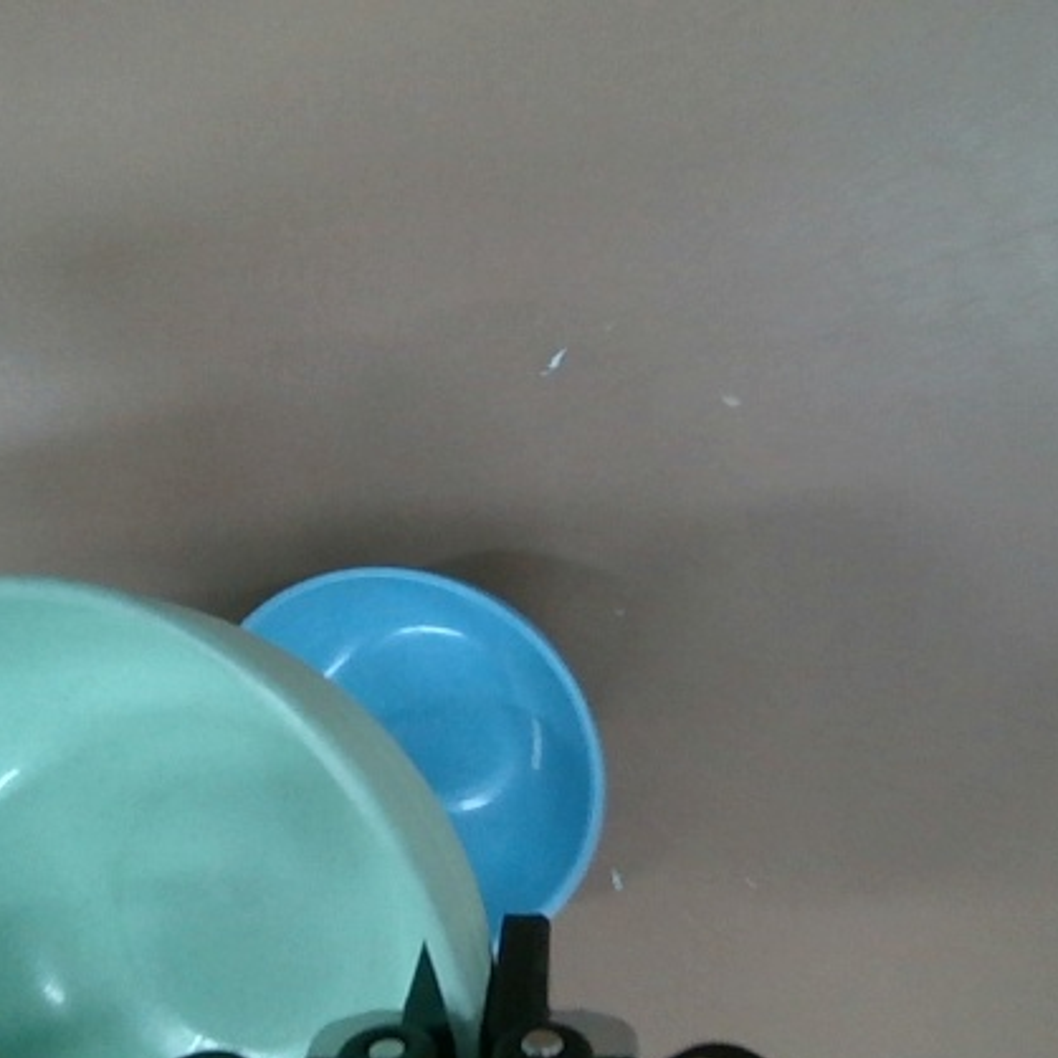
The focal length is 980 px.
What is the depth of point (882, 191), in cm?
29.2
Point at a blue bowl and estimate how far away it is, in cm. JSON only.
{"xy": [449, 712], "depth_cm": 33.5}
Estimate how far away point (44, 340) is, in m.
0.344
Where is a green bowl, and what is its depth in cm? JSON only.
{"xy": [69, 864], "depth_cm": 17.6}
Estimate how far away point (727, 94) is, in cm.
29.3
